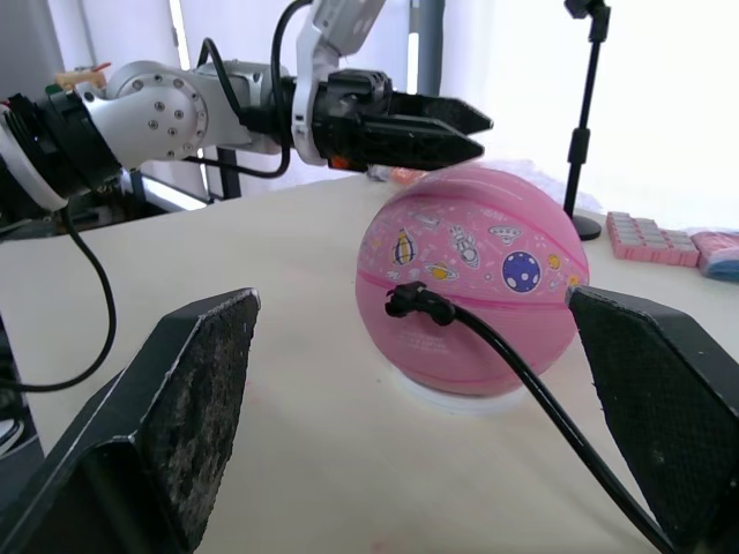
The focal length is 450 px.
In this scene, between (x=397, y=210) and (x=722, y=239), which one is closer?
(x=397, y=210)

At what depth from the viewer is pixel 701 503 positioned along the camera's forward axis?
0.205ft

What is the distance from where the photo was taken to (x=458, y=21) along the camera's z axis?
986 mm

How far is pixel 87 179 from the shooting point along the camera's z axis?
10.75 inches

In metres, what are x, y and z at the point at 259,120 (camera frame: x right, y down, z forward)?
(-0.073, -0.100, 0.292)

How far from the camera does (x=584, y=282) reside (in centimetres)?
30.0

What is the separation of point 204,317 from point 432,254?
224mm

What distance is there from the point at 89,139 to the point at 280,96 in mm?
117

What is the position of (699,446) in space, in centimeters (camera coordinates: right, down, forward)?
(4.7, 2.5, 6.3)

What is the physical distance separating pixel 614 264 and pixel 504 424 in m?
0.354

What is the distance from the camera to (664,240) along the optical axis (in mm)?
601

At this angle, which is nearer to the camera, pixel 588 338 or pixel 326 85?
pixel 588 338

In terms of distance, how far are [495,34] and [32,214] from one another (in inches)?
36.46

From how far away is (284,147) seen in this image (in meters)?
0.298

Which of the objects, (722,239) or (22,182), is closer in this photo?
(22,182)

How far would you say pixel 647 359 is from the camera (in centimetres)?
7.4

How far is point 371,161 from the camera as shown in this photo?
282 mm
